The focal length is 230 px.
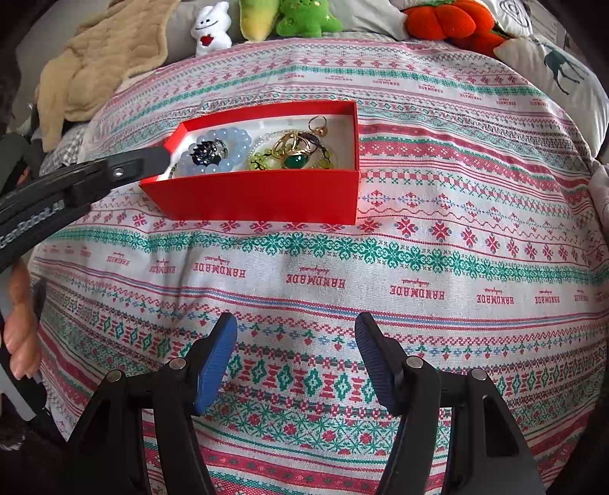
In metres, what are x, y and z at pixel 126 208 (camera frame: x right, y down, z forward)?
(-0.193, -0.054, 0.208)

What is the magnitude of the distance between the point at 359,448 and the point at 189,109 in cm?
43.1

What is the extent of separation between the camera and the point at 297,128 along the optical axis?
0.181 meters

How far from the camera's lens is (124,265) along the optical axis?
0.190m

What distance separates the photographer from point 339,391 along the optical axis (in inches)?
4.67

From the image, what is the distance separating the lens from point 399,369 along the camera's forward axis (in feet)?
0.232

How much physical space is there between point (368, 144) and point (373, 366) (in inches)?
8.06

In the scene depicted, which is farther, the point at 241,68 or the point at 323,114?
the point at 241,68

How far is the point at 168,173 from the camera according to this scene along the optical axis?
0.188 metres

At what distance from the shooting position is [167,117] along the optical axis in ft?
0.900

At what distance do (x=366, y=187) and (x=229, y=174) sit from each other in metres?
0.113

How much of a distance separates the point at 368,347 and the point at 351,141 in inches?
5.66

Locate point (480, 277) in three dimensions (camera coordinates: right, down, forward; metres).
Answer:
(0.138, 0.015, 0.137)

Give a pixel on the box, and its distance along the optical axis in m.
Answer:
(258, 196), 0.162 m

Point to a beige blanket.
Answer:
(102, 57)

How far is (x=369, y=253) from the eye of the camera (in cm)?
15.4

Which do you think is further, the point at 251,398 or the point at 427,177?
the point at 427,177

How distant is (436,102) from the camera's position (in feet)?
0.768

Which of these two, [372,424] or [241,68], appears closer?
[372,424]
